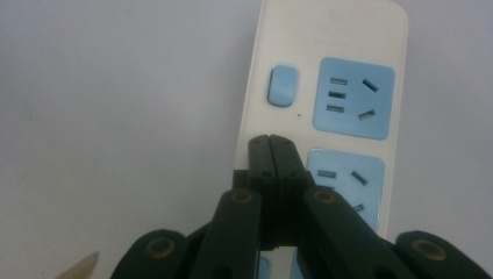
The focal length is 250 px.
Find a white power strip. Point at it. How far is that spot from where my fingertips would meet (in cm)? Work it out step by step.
Where the fingertips would meet: at (266, 154), depth ~ 11.2 cm
White power strip: at (323, 91), depth ~ 11.5 cm
Forward = object depth - fingertip depth = 11.5 - 11.2 = 0.3 cm
Right of the fingertips ~ 2.7 cm
Down from the fingertips ~ -2.8 cm
Straight-line distance = sqrt(forward**2 + right**2 + down**2) = sqrt(0.3**2 + 2.7**2 + (-2.8)**2) = 3.9 cm
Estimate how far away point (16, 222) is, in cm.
13.8
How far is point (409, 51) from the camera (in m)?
0.15
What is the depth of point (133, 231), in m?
0.14
